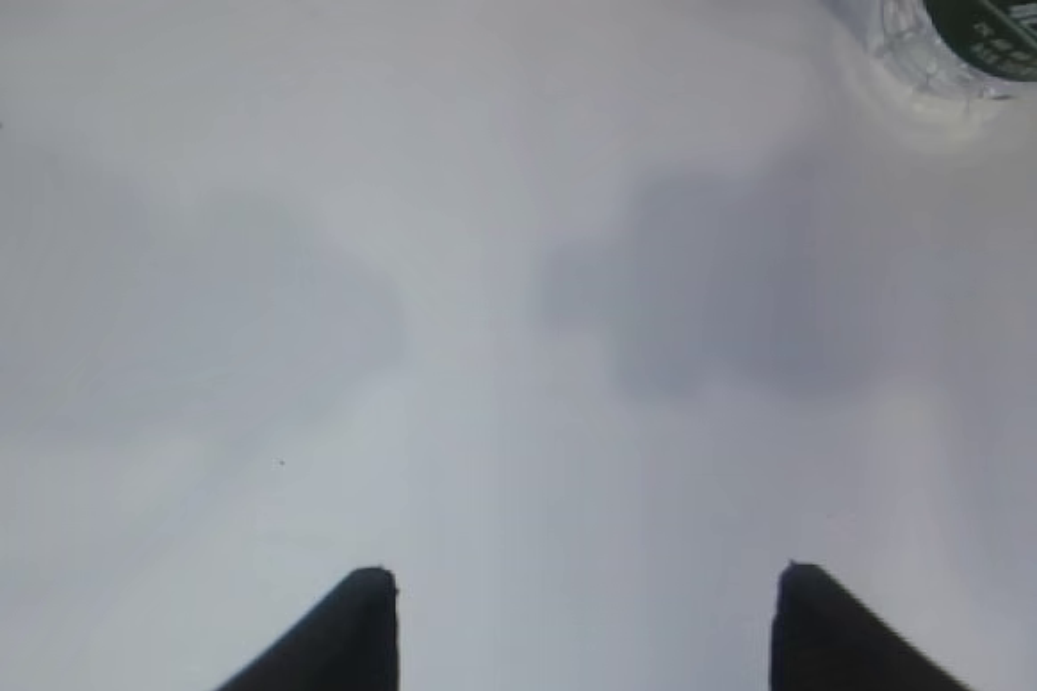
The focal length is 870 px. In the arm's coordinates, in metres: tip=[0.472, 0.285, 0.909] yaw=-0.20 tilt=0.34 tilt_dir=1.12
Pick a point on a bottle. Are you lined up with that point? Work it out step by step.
Bottle: pixel (955, 48)
Going straight down, the gripper lands at: (540, 489)
Gap right in the image: about 0.104 m
Gap up in the image: about 0.119 m
Image right, in the arm's axes = (cos(yaw), sin(yaw)) = (cos(-0.20), sin(-0.20)) = (0.980, -0.199)
Image up, in the arm's axes = (-sin(yaw), cos(yaw)) = (0.199, 0.980)
Move = gap right * image right + gap up * image up = 0.104 * (0.980, -0.199) + 0.119 * (0.199, 0.980) = (0.126, 0.096) m
Target = tip + move = (0.472, 0.285) + (0.126, 0.096) = (0.598, 0.381) m
Length of the move = sqrt(0.126^2 + 0.096^2) = 0.158 m
Lined up (within 0.02 m)? 0.158 >= 0.02, so no
